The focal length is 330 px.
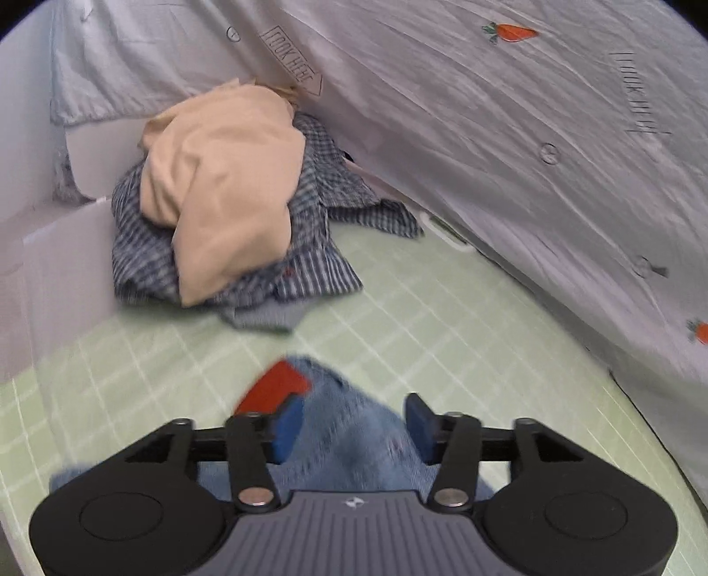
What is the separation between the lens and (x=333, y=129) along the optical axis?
1.454 feet

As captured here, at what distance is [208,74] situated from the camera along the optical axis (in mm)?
313

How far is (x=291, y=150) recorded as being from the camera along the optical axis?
276 millimetres

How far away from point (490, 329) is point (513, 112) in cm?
25.2

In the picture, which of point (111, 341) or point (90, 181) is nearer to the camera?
point (111, 341)

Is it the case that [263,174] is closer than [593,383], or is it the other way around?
[263,174]

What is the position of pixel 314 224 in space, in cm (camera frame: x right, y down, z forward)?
(-3.6, -9.1, 29.9)

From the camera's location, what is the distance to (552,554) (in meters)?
0.04

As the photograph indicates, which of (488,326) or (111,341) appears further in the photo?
(488,326)

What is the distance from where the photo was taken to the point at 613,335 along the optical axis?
12.48 inches

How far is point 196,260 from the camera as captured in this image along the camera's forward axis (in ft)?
0.74

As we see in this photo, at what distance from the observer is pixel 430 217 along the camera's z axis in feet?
1.38

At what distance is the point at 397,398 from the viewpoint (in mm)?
262

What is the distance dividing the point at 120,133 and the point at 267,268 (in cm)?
29.2

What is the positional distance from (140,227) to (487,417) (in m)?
0.35

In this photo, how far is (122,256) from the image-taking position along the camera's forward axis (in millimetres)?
229

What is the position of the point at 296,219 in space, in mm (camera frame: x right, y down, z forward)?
(-49, -90, 276)

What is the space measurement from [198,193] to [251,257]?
0.222 feet

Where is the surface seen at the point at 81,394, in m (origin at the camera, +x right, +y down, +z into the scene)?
(-0.220, 0.058, 0.195)

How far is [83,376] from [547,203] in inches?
19.83

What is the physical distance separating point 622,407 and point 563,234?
237 millimetres
